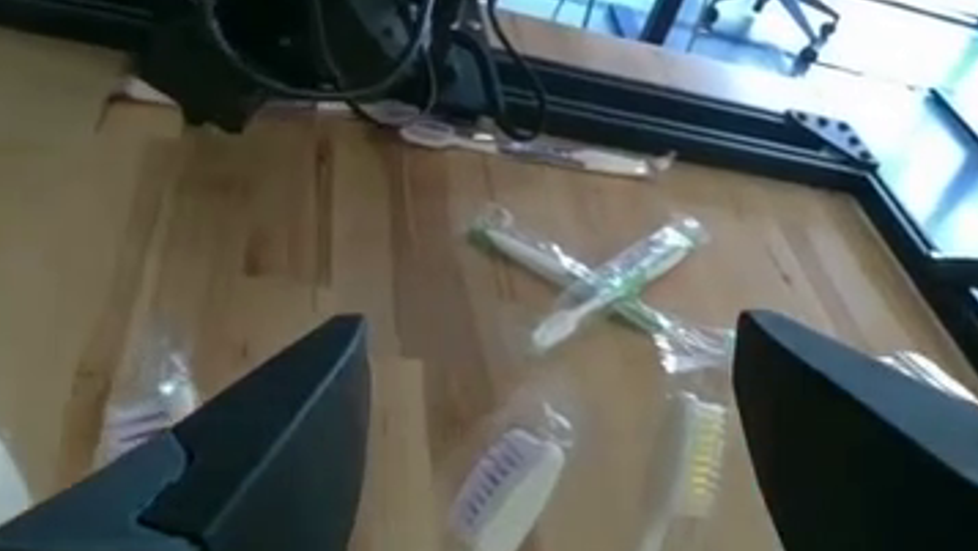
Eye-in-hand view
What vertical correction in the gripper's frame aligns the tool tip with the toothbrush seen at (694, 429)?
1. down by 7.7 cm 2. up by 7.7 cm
1. down by 7.7 cm
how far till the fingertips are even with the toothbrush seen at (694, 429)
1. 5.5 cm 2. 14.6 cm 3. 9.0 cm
3. 9.0 cm
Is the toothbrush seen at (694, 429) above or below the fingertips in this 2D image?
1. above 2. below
2. below
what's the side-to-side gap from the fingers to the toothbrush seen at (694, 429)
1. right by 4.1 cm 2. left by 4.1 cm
1. right by 4.1 cm
